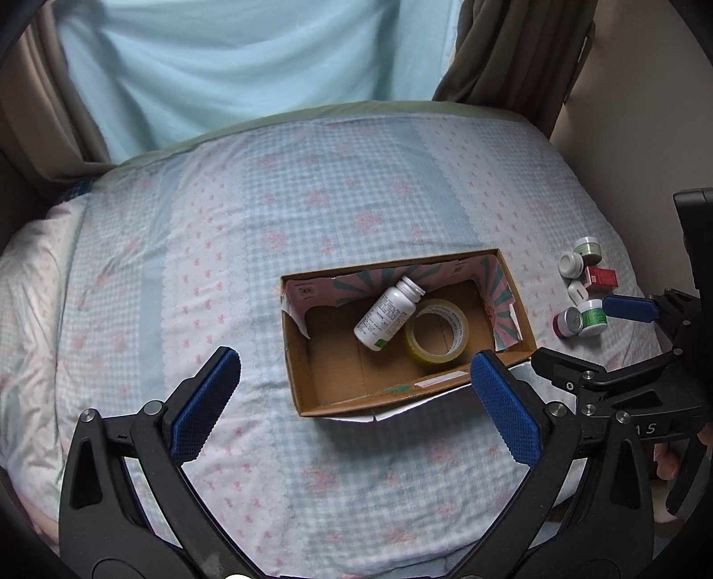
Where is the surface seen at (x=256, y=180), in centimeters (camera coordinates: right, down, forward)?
(-21.2, -19.6, 53.2)

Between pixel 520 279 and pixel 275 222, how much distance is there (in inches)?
18.60

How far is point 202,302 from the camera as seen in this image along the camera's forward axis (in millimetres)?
413

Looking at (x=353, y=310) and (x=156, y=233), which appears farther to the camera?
(x=156, y=233)

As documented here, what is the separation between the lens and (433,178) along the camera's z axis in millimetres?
548

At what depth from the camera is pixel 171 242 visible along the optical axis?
46.0cm

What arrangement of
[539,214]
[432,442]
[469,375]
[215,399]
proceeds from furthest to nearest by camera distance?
[539,214], [432,442], [469,375], [215,399]

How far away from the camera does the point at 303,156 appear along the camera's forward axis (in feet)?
1.837

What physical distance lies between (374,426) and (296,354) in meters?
0.155

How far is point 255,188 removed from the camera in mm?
522

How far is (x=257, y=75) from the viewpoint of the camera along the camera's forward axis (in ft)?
2.227

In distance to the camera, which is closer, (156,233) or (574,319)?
(574,319)

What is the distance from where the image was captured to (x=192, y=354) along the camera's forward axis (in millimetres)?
372

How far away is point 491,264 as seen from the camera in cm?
38.6

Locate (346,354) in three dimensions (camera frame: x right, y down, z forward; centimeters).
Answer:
(-1.5, 11.9, 38.8)

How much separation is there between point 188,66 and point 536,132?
1.166 m

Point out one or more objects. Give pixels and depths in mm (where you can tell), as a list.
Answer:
- wall (645,133)
- white pill bottle (387,318): 354 mm
- pale blue sheet (223,58): 580 mm
- rumpled quilt (31,289)
- red box (602,278)
- open cardboard box (302,379)

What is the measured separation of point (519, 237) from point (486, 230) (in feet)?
0.268
